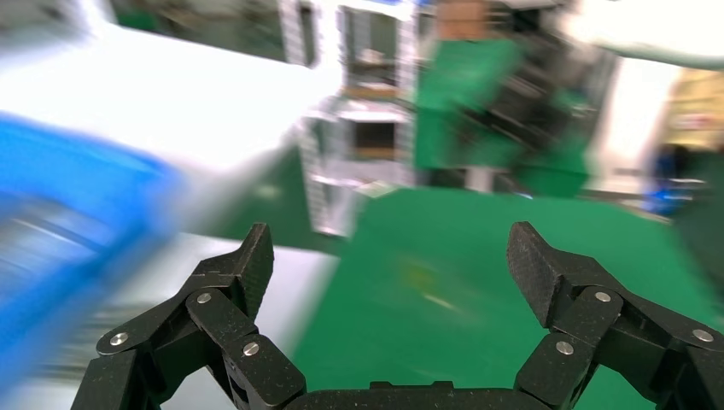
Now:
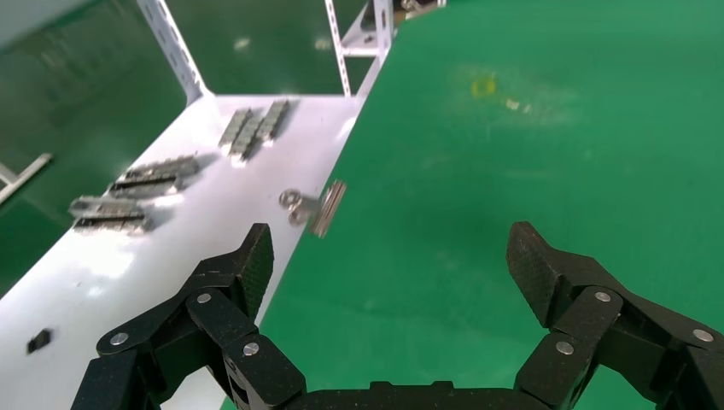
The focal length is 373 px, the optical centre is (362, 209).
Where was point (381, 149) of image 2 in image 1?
[334, 343]
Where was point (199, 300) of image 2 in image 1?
on the gripper
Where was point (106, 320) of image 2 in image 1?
out of view
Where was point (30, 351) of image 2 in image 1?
out of view
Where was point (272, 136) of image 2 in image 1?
hidden
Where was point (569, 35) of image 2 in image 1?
[497, 231]
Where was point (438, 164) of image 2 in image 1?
[380, 364]
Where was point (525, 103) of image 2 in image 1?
[456, 302]
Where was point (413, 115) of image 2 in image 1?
[364, 308]
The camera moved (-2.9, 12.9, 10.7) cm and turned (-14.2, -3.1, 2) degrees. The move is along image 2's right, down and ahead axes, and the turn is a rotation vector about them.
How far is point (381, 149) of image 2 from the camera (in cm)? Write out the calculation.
Match in image 1: (334, 343)
Lens distortion: small
With the camera's turn undone = (334, 343) rotated by (14.2, 3.1, -2) degrees = (358, 246)
Shift in y = 246 − 149 = 97 px
Pixels from centre = 246 − 209 = 37 px
Depth = (focal length × move down − pixels from centre × move ahead) ÷ shift = (373 × 12.9 − 37 × 10.7) ÷ 97 = (4811.7 − 395.9) ÷ 97 = 4415.8 ÷ 97 = 45.5 cm
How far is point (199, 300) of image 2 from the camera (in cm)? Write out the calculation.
Match in image 1: it moves with the camera, so can't triangulate
Estimated depth ≈ 10.5 cm
